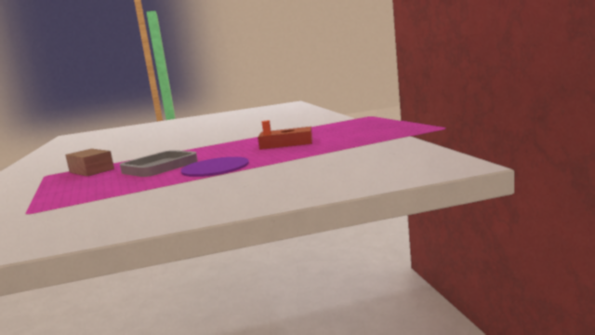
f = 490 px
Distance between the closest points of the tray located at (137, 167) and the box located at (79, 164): 1.3 inches
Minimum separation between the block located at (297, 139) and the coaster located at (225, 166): 2.5 inches
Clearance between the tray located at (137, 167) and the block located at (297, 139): 4.1 inches
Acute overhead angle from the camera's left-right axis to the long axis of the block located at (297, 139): 3°
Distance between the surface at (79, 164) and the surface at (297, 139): 13.9 inches
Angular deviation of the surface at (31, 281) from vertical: 0°
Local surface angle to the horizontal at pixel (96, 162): 90°
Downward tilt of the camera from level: 14°
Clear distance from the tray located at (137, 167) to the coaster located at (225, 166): 0.5 inches
